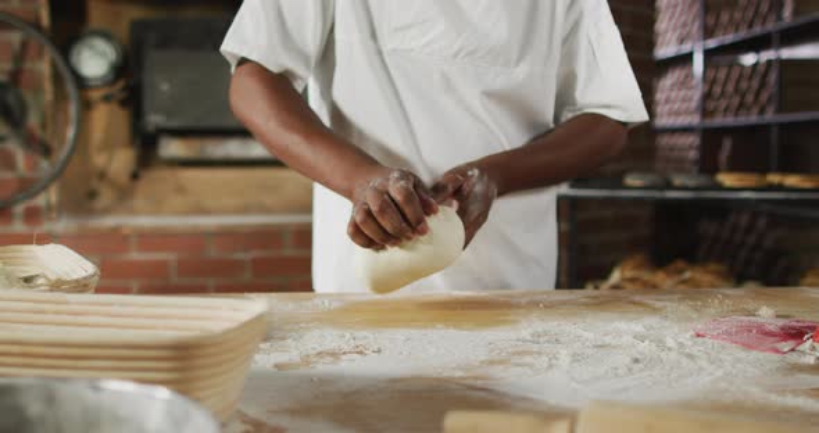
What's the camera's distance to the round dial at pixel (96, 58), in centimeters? 346.1 cm or so.
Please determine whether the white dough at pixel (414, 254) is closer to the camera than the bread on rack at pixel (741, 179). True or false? true
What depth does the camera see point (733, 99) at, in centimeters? Point (733, 99) sits about 411.0 cm away.
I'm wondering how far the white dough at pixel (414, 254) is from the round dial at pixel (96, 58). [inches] The distance is about 68.1 in.
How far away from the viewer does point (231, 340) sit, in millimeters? I'd estimate 1623 mm.
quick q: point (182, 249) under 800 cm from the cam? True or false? true
